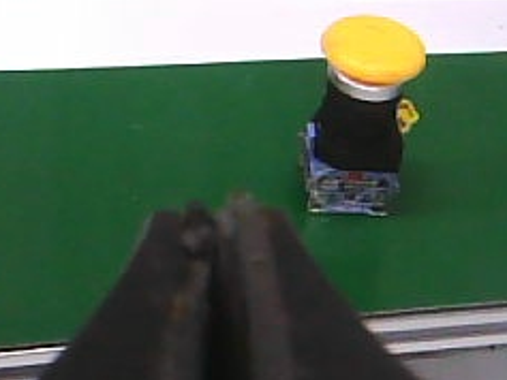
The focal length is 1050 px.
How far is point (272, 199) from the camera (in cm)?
41.3
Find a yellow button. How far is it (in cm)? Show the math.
Location: (375, 52)
Edge pixels: (324, 50), (424, 50)
Size in pixels = 424 - 324 = 100 px
Actual size ≈ 3.7 cm
Depth = focal length · actual size / size in pixels = 1050 · 3.7 / 100 = 38.9 cm
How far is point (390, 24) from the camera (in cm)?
39.3
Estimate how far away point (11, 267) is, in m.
0.373
